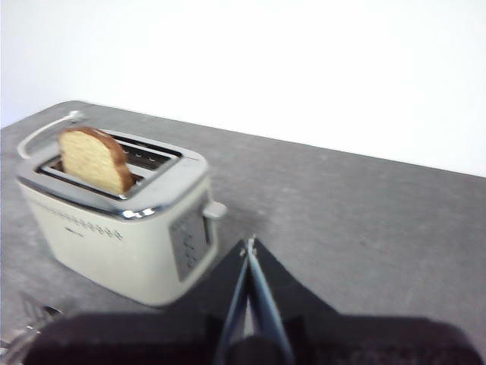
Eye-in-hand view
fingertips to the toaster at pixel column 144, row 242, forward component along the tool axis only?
23.5 cm
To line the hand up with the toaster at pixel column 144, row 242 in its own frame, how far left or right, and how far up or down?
left by 11.9 cm / down by 13.5 cm
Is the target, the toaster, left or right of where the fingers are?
left
